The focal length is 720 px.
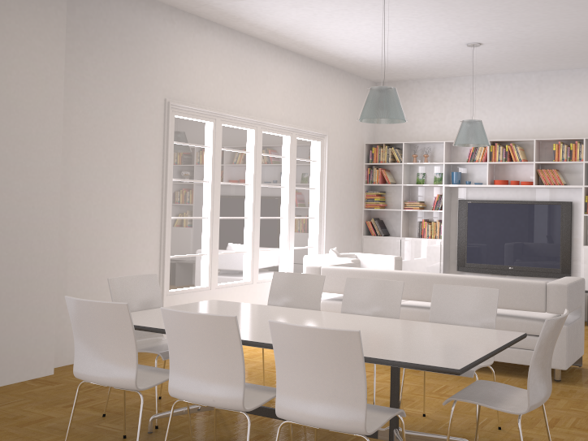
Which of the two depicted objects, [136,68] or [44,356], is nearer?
[44,356]

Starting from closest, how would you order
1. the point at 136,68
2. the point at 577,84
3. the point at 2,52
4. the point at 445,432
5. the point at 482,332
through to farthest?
the point at 482,332, the point at 445,432, the point at 2,52, the point at 136,68, the point at 577,84

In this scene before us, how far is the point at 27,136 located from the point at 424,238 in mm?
6477

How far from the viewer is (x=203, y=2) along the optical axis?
7.32 meters

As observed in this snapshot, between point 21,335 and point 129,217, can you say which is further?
point 129,217

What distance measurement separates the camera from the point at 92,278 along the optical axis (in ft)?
22.2

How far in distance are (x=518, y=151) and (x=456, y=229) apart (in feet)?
5.03

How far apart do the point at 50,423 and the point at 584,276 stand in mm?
7207

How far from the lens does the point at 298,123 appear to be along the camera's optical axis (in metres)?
9.63

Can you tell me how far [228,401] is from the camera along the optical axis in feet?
11.7

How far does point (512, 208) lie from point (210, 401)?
7604 mm

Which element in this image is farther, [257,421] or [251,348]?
[251,348]

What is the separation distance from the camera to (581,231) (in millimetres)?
9811

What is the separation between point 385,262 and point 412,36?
2.92 m

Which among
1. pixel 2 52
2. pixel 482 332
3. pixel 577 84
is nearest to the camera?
pixel 482 332

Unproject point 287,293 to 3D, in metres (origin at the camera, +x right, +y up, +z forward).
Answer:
(-0.05, -0.57, 5.70)

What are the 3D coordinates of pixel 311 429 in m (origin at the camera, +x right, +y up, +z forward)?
(0.12, -1.36, 4.77)

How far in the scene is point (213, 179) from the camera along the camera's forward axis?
8171mm

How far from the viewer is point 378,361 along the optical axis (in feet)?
11.6

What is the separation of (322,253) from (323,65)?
2.68 metres

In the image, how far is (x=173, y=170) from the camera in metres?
7.68

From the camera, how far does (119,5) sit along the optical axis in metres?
6.89

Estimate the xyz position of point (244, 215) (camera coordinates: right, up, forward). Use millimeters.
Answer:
(-591, 62, 8777)
